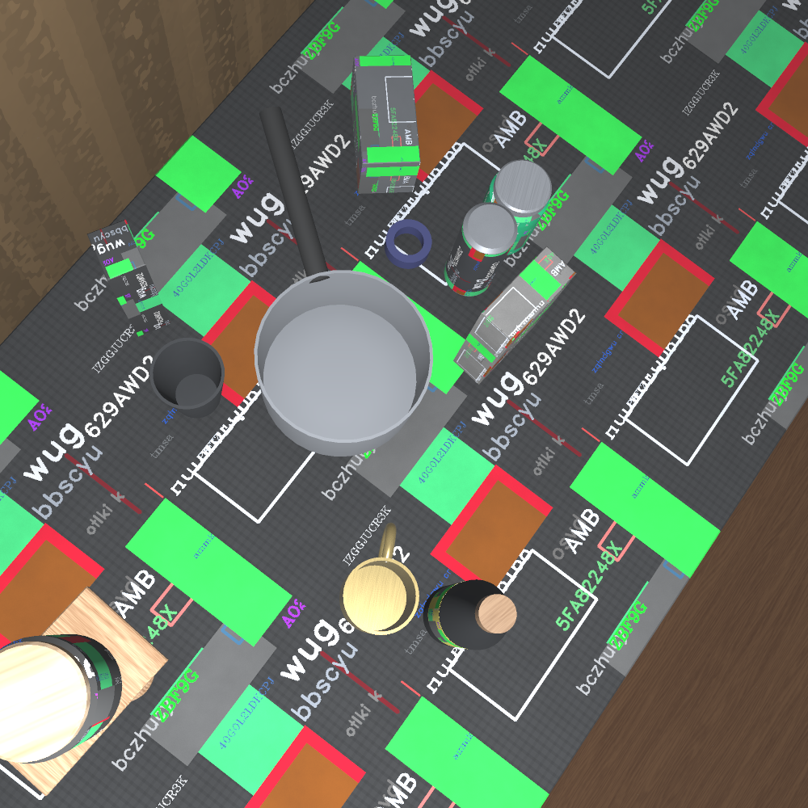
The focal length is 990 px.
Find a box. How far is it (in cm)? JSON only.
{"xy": [513, 314], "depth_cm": 89.0}
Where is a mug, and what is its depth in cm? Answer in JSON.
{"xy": [380, 591], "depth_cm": 98.9}
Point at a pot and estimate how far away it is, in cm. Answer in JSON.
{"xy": [336, 339], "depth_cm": 103.9}
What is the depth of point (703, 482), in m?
1.052
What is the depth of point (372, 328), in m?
1.046
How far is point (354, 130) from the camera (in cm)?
108.2
